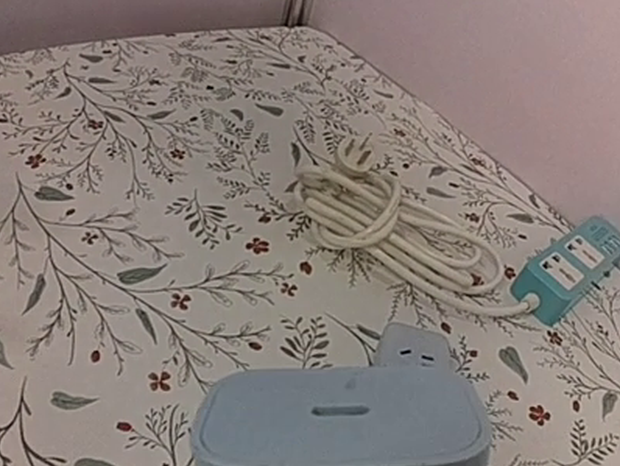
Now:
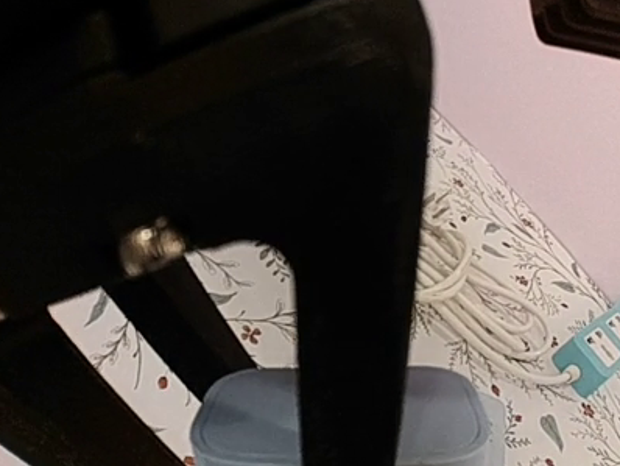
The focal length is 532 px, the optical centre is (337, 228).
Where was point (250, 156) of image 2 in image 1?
moved
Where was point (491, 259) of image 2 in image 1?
[437, 201]
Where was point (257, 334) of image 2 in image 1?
[187, 300]
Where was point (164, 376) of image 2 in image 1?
[96, 350]
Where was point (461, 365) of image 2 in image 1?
[406, 306]
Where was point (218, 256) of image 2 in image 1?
[149, 233]
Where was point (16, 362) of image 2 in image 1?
moved
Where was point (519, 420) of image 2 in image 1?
[474, 355]
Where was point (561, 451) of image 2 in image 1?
[526, 382]
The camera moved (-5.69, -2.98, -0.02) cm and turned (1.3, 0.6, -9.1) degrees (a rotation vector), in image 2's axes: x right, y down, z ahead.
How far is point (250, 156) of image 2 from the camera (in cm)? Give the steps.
Same point in image 1: it moved, so can't triangulate
Depth by eye ≈ 3.4 cm
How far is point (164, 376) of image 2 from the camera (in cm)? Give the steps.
Same point in image 1: (96, 350)
Lens distortion: too large to triangulate
Depth by eye ≈ 28.6 cm
